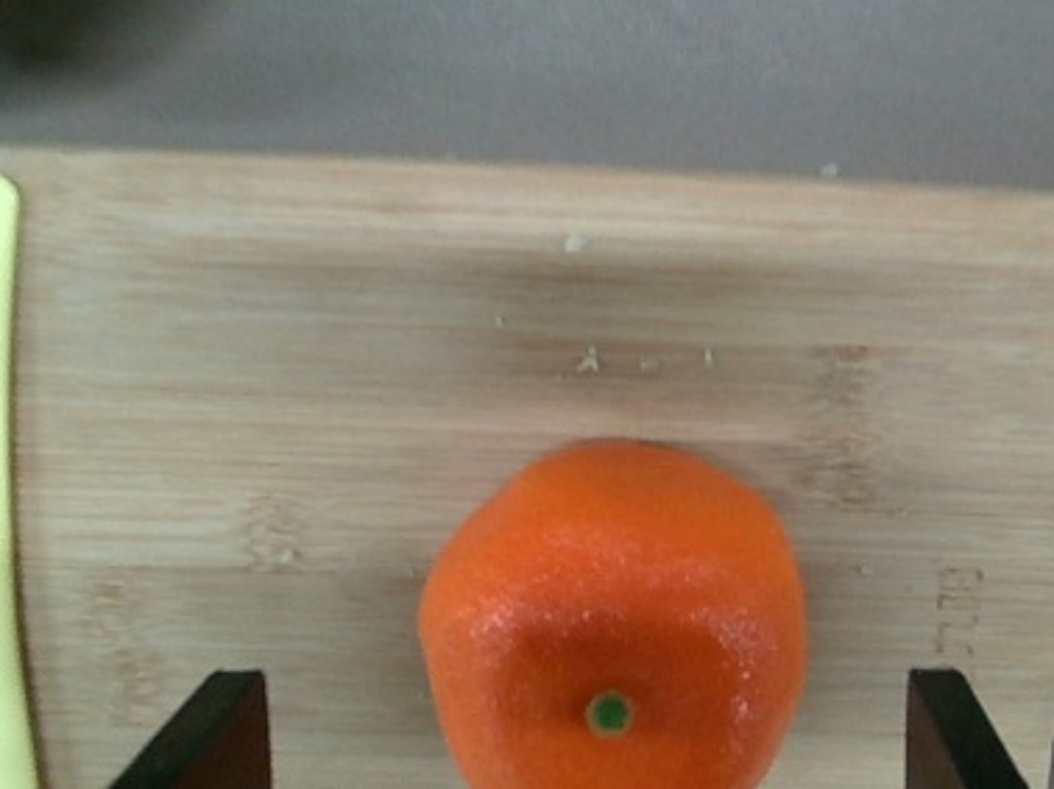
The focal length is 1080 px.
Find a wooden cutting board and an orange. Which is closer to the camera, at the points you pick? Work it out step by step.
Wooden cutting board: pixel (294, 358), depth: about 22.8 cm
Orange: pixel (614, 600), depth: about 18.3 cm
Comparison: 18.3 < 22.8
Closer to the camera: orange
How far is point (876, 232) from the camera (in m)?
0.23
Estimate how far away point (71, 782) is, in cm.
24.1
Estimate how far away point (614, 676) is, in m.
0.18
